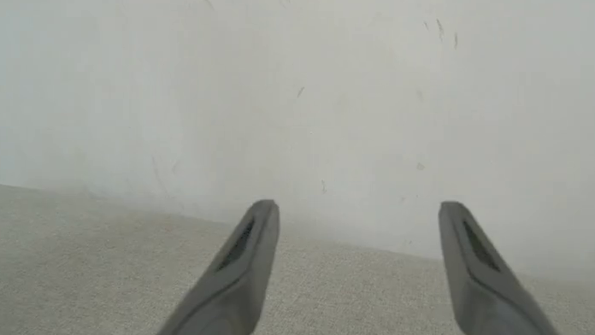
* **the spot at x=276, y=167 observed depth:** 0.595 meters.
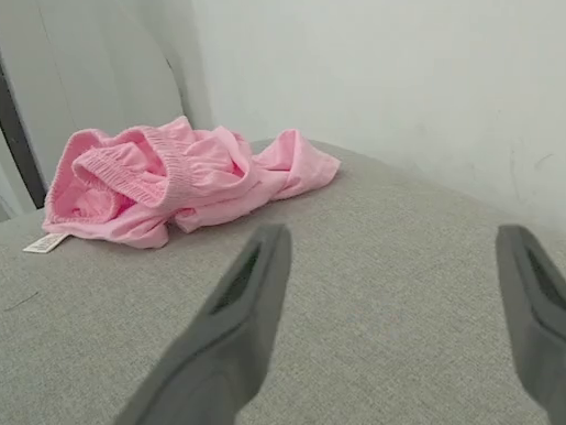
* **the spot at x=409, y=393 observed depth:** 0.262 meters.
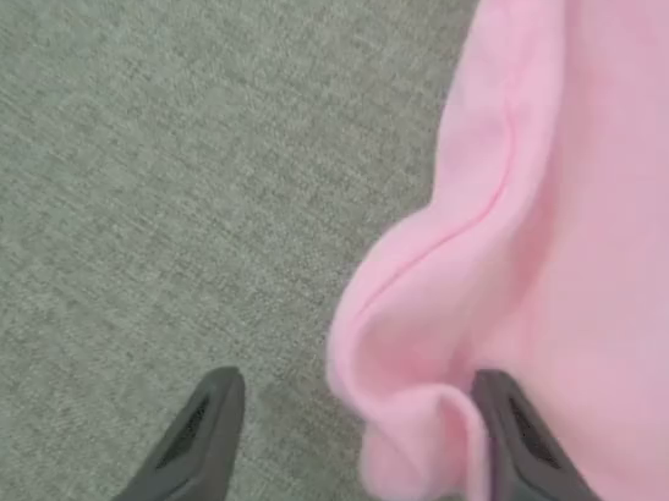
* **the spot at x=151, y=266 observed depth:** 0.131 meters.
